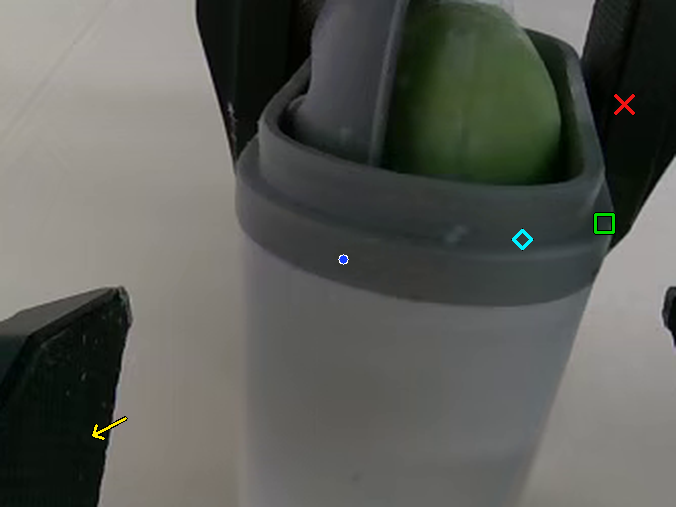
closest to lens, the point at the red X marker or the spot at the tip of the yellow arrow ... The spot at the tip of the yellow arrow
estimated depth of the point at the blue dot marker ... 3.3 in
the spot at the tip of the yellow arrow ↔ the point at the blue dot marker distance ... 1.3 in
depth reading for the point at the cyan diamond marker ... 3.3 in
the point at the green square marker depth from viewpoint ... 3.6 in
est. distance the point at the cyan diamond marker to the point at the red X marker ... 1.4 in
